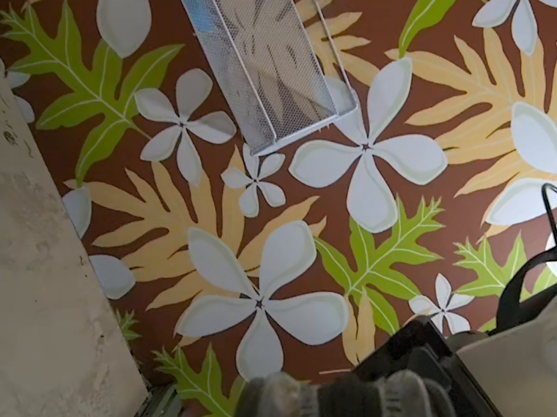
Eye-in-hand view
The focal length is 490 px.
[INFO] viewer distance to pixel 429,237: 71.3 centimeters
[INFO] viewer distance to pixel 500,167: 68.8 centimeters
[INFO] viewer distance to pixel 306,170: 72.8 centimeters
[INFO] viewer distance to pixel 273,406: 7.2 centimeters
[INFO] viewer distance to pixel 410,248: 71.9 centimeters
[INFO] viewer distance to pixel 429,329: 22.5 centimeters
